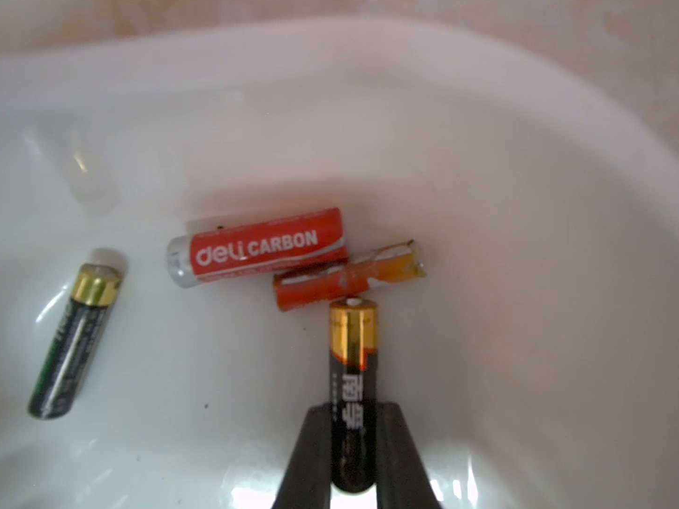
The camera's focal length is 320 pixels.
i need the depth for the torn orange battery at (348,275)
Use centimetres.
About 9 centimetres
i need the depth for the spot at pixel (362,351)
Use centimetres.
About 9 centimetres
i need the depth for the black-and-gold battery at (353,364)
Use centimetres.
About 9 centimetres
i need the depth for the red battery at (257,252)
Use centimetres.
About 9 centimetres
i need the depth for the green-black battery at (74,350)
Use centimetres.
About 9 centimetres
